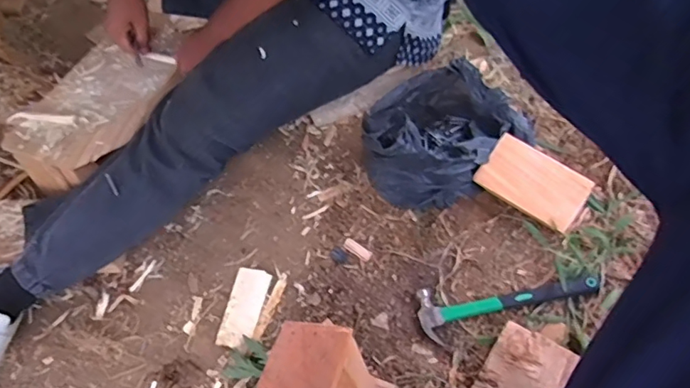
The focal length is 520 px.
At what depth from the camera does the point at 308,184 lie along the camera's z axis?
0.940 metres

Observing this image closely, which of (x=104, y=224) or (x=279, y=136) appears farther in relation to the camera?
(x=279, y=136)

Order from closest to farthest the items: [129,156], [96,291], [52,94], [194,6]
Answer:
[129,156] < [96,291] < [52,94] < [194,6]

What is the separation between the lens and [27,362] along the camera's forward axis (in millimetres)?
819

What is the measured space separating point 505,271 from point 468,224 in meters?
0.093

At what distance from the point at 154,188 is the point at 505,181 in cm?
53.1

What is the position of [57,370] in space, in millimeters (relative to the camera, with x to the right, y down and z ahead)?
(-448, 275, 816)

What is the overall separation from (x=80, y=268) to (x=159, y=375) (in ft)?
0.678

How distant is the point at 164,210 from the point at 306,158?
28.2 cm

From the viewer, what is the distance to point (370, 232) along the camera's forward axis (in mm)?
873

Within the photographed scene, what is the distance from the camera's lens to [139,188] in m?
0.778

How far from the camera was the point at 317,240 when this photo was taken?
0.882m

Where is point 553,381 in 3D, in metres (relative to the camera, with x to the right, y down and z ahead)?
(0.273, 0.246, 0.686)

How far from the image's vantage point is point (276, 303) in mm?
849

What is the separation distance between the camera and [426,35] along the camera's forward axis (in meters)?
0.881

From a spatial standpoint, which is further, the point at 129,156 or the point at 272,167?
the point at 272,167

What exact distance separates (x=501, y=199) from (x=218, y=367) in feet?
1.711

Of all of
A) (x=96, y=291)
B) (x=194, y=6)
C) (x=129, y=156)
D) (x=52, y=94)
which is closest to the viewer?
(x=129, y=156)

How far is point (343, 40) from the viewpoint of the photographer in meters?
0.802

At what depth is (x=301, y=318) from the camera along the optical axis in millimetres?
833

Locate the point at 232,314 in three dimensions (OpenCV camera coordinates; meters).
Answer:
(-0.182, 0.195, 0.846)

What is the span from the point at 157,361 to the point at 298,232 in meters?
0.303

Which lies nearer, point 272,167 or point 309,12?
point 309,12
